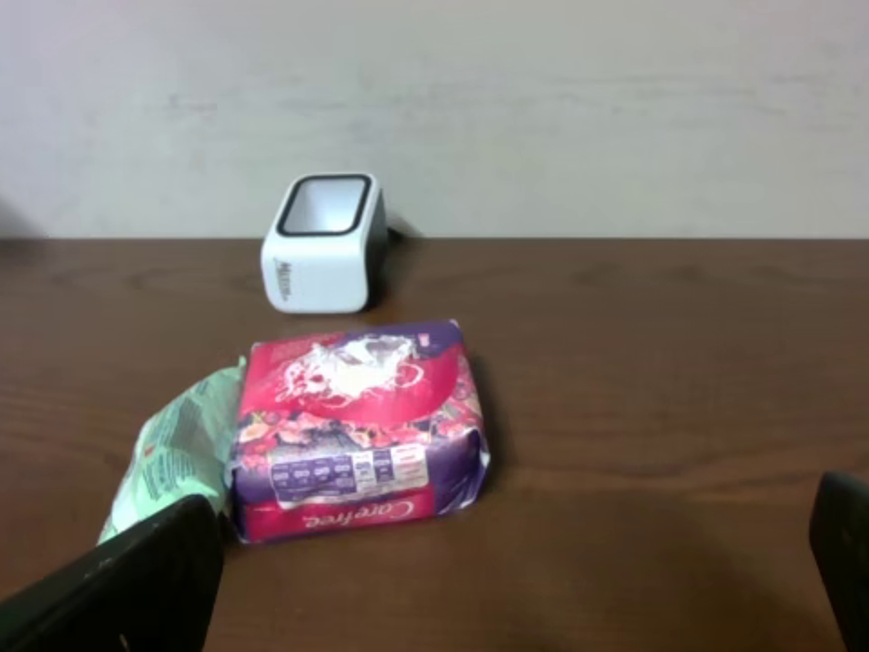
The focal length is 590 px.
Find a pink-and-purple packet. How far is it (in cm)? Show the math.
Position in the image: (359, 446)
Opposite edges: (234, 446), (479, 410)
Span in the image = sqrt((479 - 234)^2 + (446 - 410)^2) = 248 px
Real span: about 12.0 cm
Distance = focal length * real span / span in the image = 590 * 12.0 / 248 = 28.5 cm
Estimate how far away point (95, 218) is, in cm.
65.6
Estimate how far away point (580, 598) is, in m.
0.265
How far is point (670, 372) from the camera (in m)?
0.404
